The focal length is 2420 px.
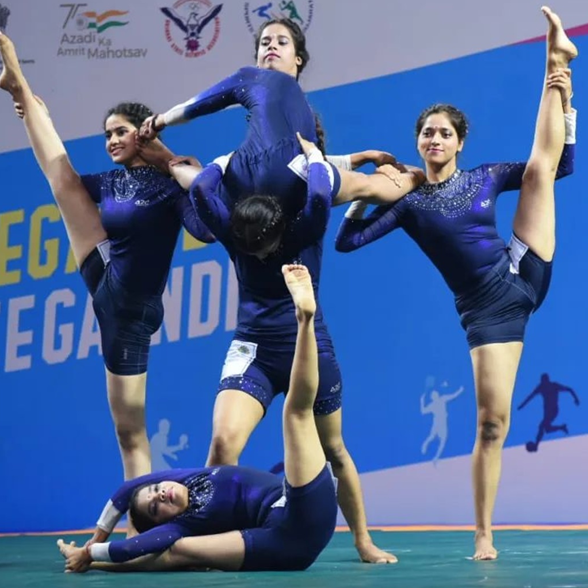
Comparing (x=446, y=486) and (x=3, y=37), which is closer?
(x=3, y=37)

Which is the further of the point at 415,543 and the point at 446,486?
the point at 446,486

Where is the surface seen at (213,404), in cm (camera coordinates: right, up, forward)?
(-39, -53, 1157)

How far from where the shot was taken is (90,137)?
38.7 ft

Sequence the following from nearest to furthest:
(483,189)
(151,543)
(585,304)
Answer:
(151,543), (483,189), (585,304)

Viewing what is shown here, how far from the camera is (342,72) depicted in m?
11.6

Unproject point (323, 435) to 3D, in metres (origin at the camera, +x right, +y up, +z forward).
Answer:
(0.09, -0.44, 7.52)

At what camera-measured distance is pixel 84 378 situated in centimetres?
1169

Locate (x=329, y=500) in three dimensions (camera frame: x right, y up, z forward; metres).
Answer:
(0.10, -0.58, 6.76)

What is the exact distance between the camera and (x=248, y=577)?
6697mm

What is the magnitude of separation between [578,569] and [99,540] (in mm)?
1397

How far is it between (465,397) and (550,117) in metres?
3.14

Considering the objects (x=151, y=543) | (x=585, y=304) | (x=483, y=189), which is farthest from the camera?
(x=585, y=304)

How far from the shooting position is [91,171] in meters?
11.7

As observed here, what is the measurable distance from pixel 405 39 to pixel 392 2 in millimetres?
186

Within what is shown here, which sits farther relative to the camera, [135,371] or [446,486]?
[446,486]

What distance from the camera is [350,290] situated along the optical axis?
1147cm

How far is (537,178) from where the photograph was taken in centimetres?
826

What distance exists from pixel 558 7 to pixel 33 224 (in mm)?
2777

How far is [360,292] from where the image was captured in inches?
451

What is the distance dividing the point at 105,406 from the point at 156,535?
4806 mm

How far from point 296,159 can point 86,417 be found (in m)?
4.43

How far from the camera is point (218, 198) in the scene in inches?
285
